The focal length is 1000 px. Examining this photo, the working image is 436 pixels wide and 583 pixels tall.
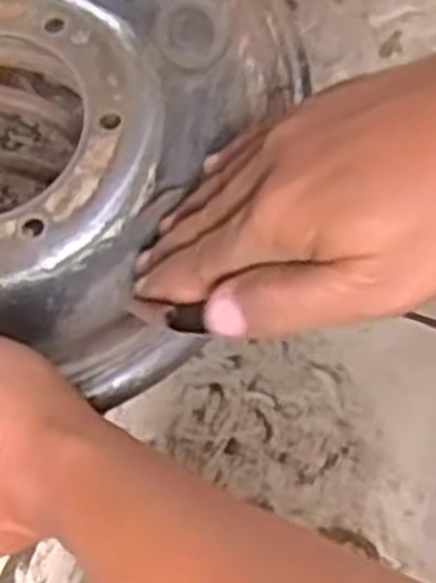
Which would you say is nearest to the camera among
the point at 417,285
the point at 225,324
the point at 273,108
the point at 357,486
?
the point at 417,285

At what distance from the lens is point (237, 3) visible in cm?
42.6

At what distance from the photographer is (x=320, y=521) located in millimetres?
653

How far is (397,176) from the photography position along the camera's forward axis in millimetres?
295

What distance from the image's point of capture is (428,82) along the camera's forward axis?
0.990 feet

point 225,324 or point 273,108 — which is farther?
point 273,108

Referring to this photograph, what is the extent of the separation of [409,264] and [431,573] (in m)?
0.40

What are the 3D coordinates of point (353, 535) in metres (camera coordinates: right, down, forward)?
(0.086, 0.156, 0.649)

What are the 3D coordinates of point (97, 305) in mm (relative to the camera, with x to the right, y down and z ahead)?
(-50, 6, 411)

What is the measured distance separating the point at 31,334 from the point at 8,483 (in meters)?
0.09

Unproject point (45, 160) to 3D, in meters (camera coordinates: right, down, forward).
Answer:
(-0.093, -0.071, 0.537)

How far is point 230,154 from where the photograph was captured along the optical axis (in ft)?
1.25

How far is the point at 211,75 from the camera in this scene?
42.8cm

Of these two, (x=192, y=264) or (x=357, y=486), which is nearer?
(x=192, y=264)

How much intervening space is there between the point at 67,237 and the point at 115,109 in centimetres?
6.0

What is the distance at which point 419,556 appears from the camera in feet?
2.12

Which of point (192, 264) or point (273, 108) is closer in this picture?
point (192, 264)

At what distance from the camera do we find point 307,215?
308 mm

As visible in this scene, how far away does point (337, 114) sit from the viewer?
312mm

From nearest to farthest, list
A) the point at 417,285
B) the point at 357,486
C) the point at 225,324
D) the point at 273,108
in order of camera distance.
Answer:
the point at 417,285 → the point at 225,324 → the point at 273,108 → the point at 357,486

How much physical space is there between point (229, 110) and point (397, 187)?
0.464 ft

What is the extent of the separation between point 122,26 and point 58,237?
104mm
